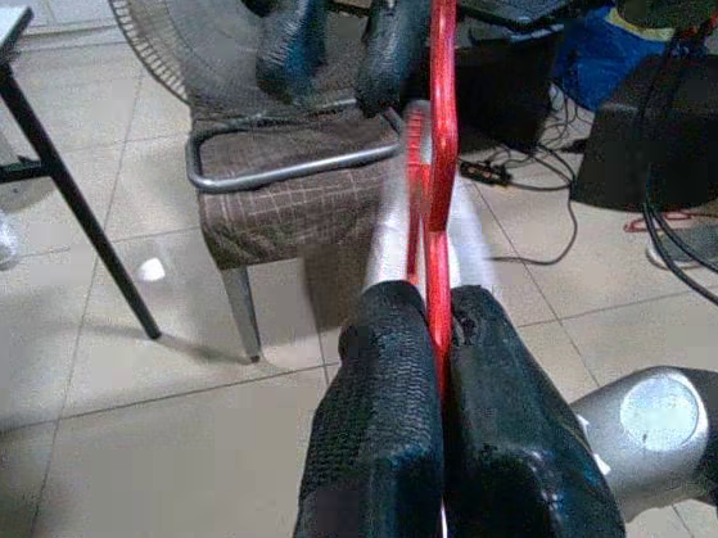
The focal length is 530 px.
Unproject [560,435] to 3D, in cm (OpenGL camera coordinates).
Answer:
(2.4, -2.0, -6.0)

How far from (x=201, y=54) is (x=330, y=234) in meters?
0.38

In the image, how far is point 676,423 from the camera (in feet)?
1.12

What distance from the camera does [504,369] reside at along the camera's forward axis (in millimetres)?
67

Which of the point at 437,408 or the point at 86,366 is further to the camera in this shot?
the point at 86,366

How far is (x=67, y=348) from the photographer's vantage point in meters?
1.21

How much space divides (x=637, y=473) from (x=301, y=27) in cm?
35.0

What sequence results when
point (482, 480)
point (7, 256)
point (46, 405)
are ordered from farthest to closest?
1. point (46, 405)
2. point (7, 256)
3. point (482, 480)

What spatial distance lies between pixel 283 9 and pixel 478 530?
5.65 inches

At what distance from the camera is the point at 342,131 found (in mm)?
1027

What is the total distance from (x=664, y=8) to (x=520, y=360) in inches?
9.89

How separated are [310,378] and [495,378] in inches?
43.07

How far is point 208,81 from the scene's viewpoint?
86.3 centimetres

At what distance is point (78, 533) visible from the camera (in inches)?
36.73

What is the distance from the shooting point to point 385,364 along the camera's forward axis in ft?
0.22

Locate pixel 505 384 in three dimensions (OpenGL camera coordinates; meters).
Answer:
(0.018, -0.015, -0.065)

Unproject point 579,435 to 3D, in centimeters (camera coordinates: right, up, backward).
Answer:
(2.7, -2.1, -6.3)

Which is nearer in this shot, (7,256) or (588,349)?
(7,256)

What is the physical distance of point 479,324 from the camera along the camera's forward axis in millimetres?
75

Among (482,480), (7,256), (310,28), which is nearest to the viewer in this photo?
(482,480)

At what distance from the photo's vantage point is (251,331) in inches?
43.00

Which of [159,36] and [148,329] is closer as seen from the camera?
[159,36]

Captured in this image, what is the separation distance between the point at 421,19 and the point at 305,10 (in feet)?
0.12
